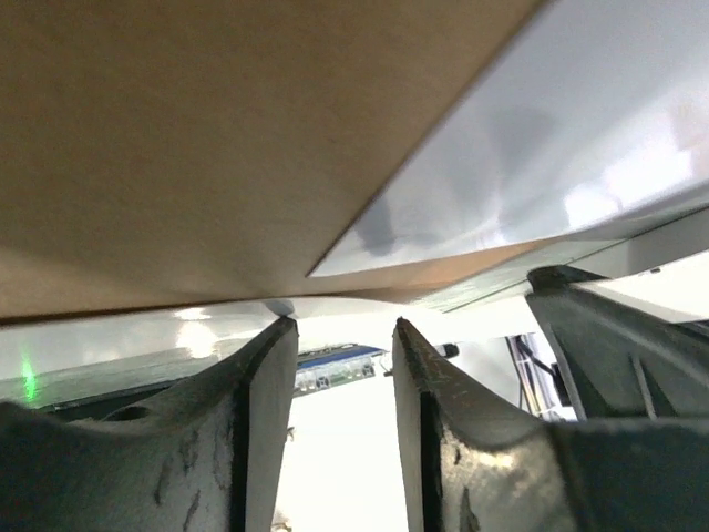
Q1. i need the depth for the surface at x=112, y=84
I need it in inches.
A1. 1.4 in.

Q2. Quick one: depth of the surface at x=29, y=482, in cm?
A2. 3.6 cm.

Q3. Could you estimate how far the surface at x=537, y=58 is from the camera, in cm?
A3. 4.7 cm.

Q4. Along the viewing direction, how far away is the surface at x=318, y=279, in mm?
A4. 118 mm.

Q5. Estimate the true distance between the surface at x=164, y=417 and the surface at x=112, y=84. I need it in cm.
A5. 5.2 cm.

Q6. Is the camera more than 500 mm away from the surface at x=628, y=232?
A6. Nope.

